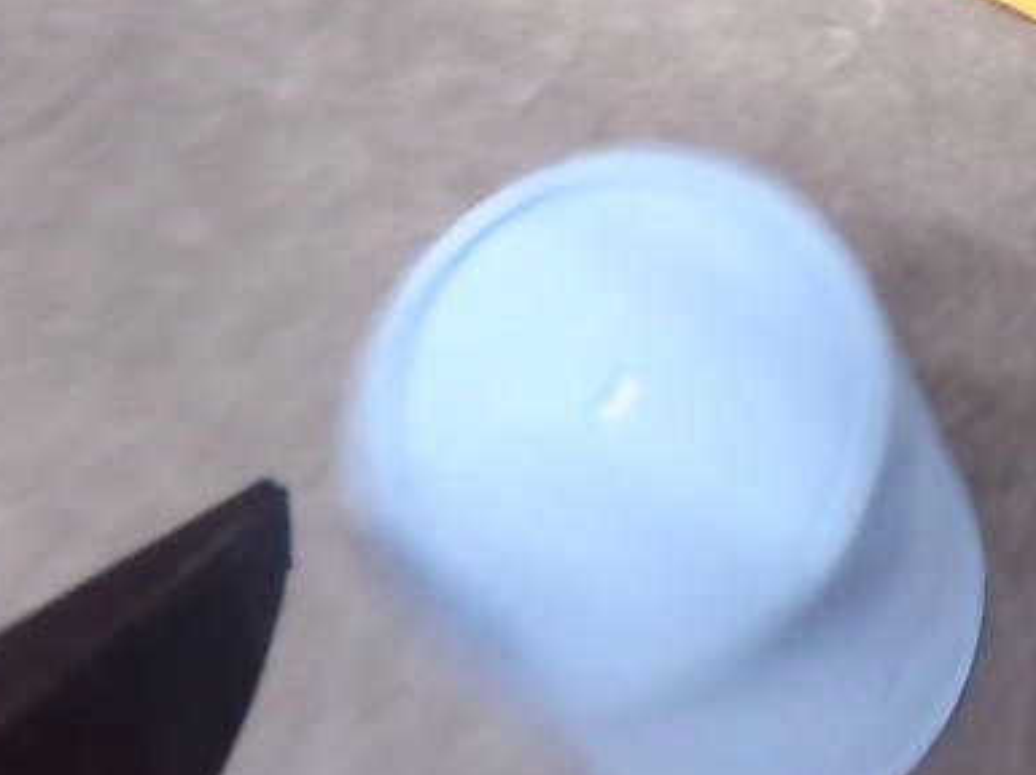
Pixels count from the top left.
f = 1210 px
Question: How wide does the hand have to open to take the cup located at <647, 464>? Report lengths in millimeters. Just the number.
Answer: 55

Question: How far from the camera would you say the cup located at <647, 464> is? Report lengths in millimeters. Just the number.
Answer: 123

